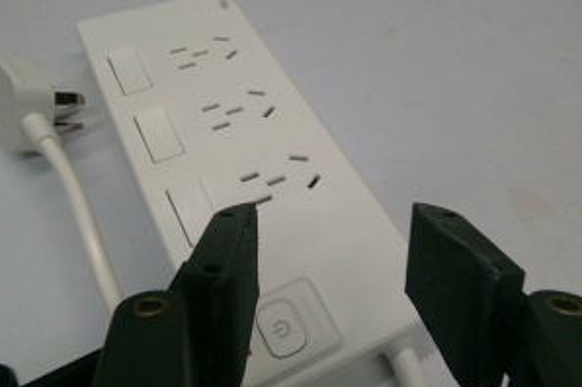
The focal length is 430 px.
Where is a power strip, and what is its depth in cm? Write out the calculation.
Location: (227, 141)
Edges: (158, 226), (339, 149)
Apparent size = √((339 - 158)² + (226 - 149)²) = 197 px
Physical size ≈ 8.2 cm
Depth = focal length · physical size / apparent size = 430 · 8.2 / 197 = 17.9 cm
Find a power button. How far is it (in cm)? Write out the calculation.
Location: (280, 325)
Edges: (271, 304), (292, 354)
Apparent size = √((292 - 271)² + (354 - 304)²) = 54 px
Physical size ≈ 1.8 cm
Depth = focal length · physical size / apparent size = 430 · 1.8 / 54 = 14.3 cm
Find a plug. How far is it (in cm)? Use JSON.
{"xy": [22, 96], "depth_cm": 17.8}
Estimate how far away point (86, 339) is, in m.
0.163
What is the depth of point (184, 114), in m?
0.190
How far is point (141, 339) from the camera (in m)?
0.066
